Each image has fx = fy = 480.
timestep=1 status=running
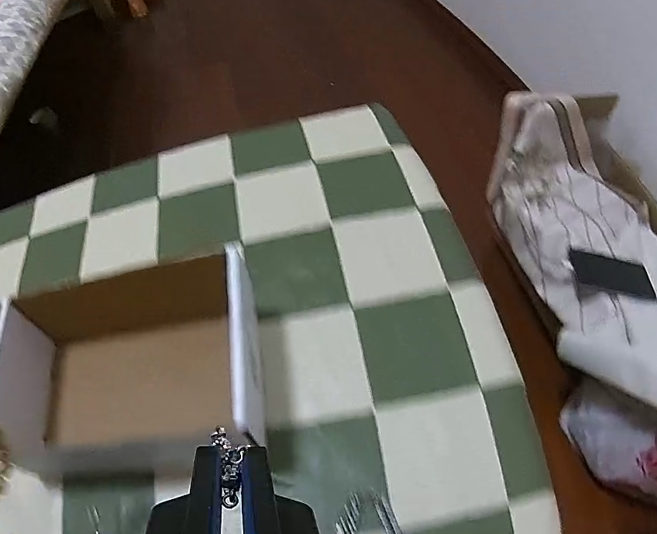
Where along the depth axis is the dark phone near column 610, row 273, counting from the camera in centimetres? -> 62.7
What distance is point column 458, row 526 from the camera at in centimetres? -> 25.4
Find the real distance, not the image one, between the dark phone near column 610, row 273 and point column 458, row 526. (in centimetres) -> 52.8
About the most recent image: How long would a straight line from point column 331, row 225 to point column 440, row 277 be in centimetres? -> 9.9
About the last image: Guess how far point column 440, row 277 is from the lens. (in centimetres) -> 35.9
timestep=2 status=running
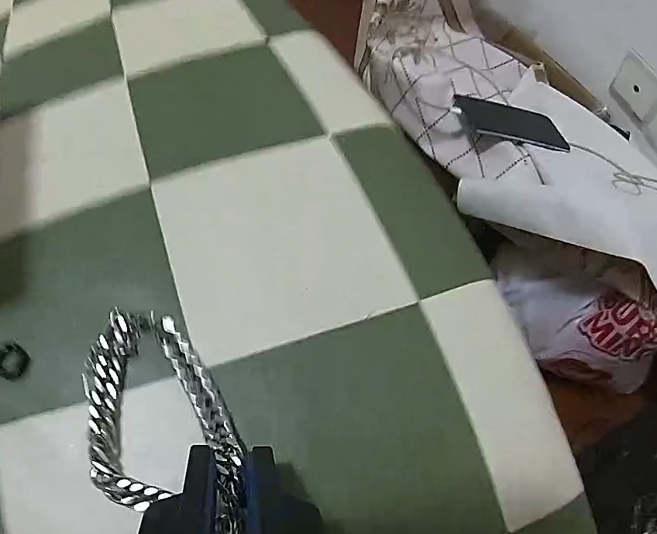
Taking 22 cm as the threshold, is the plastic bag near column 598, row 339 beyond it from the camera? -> yes
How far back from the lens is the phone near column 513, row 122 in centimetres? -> 56.7
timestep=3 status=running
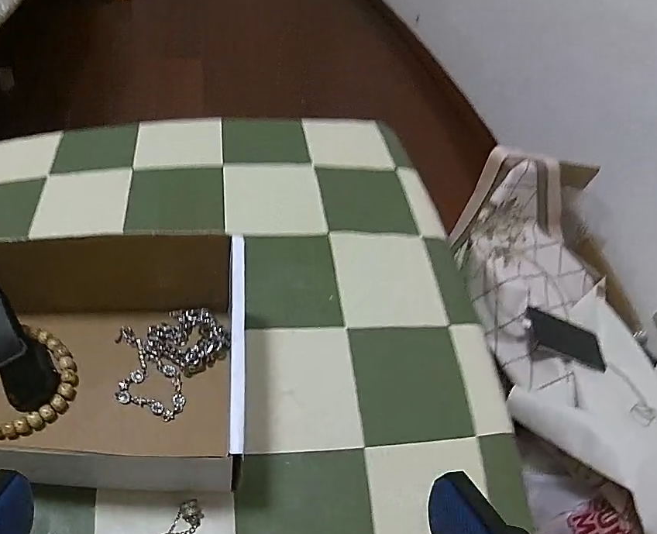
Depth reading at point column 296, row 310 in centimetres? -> 31.0
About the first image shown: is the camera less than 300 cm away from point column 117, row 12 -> yes
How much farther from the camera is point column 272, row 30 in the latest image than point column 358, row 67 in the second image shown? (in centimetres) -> 88.6
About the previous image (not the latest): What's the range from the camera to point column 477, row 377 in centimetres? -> 14.7
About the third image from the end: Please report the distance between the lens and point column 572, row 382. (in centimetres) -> 75.2
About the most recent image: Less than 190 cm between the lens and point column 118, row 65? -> yes
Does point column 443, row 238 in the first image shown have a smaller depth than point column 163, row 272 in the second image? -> no
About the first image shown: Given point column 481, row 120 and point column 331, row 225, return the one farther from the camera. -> point column 481, row 120
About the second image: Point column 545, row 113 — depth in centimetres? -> 60.8
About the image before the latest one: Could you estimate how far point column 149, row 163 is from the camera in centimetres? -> 18.2
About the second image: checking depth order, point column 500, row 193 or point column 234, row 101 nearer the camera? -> point column 234, row 101
